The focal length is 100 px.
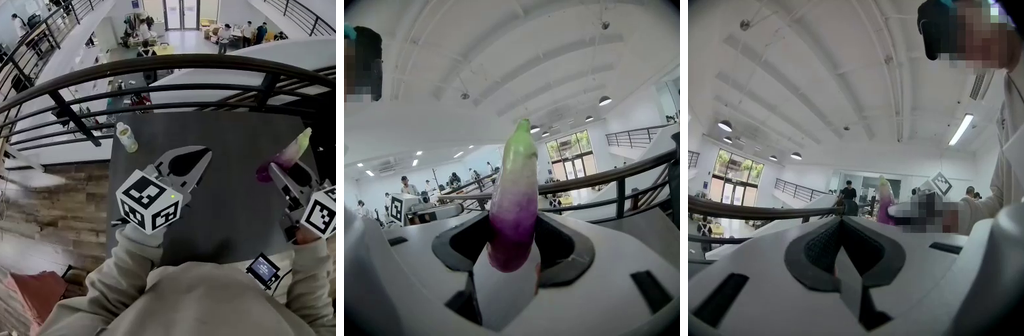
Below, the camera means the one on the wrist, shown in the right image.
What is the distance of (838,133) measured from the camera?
14.439ft

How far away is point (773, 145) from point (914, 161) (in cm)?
805.3

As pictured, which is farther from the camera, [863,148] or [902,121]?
[863,148]

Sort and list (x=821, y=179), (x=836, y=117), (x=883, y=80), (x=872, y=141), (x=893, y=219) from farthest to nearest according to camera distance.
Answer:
(x=821, y=179), (x=872, y=141), (x=836, y=117), (x=883, y=80), (x=893, y=219)

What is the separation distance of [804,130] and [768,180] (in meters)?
4.945

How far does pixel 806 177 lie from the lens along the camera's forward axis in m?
5.270

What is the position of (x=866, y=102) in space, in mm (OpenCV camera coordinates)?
(344, -1926, 2599)

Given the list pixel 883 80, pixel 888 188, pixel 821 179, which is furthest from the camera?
pixel 821 179

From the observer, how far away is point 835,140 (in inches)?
193.71

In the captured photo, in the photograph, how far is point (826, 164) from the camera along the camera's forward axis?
16.019 ft

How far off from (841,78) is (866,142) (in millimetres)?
2843

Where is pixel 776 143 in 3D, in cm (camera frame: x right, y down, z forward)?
(-506.2, -162.2, 507.6)

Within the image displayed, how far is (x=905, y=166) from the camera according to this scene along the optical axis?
356.0cm

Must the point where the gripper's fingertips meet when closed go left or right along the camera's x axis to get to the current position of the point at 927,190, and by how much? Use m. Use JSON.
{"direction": "right", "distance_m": 0.190}

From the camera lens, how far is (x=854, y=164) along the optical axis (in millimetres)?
4338

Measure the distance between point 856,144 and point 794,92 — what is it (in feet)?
10.730

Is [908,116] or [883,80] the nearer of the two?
[883,80]

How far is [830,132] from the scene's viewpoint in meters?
4.304

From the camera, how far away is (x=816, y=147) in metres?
5.501

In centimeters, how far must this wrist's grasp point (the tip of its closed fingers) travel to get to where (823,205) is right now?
340.3

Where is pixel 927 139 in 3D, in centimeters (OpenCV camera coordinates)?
(278.1, -107.0, 338.5)

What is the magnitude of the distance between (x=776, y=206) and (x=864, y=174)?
6.800 meters

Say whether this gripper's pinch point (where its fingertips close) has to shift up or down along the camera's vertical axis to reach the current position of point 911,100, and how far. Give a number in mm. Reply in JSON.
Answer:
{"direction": "up", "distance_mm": 1726}

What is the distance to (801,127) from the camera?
13.464 ft

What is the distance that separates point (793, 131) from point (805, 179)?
2783mm

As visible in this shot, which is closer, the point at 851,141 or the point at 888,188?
the point at 888,188

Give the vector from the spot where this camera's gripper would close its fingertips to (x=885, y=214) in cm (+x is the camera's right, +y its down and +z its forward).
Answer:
(8.1, 5.9, 11.6)
